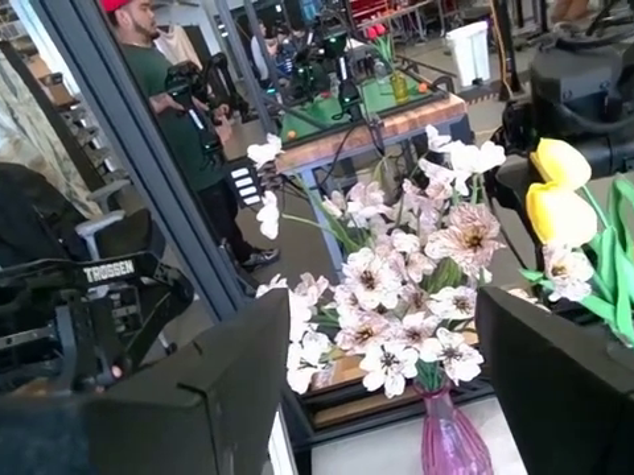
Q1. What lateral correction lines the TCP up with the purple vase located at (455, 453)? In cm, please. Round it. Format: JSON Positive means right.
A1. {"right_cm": 9}

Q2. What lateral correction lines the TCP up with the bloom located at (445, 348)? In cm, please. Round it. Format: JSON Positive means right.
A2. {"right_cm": 5}

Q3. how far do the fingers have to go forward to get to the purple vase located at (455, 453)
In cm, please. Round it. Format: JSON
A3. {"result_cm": 20}

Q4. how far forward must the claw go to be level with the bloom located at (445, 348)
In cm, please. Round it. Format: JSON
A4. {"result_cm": 11}

